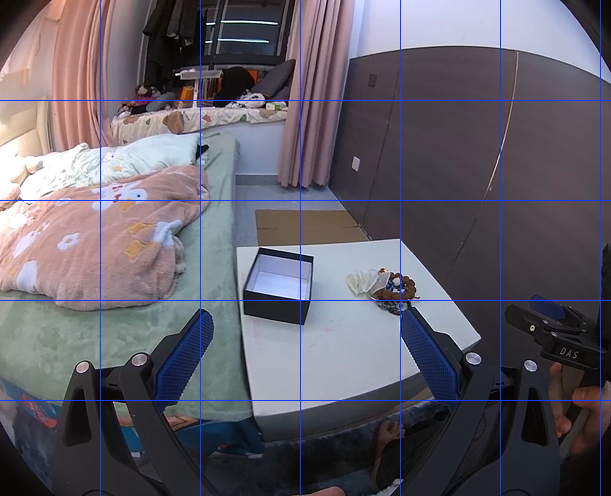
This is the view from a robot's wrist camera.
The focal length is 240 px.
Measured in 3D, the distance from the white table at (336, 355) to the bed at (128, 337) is 352 mm.
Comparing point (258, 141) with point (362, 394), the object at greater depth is point (258, 141).
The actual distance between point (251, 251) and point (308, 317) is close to 213 mm.
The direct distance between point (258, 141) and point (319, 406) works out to 1882 mm.
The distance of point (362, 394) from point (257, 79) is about 2856 mm.
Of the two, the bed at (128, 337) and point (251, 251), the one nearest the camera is the bed at (128, 337).
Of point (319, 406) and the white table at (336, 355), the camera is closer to point (319, 406).
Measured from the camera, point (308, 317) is 396 mm away.
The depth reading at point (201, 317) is 97 mm.
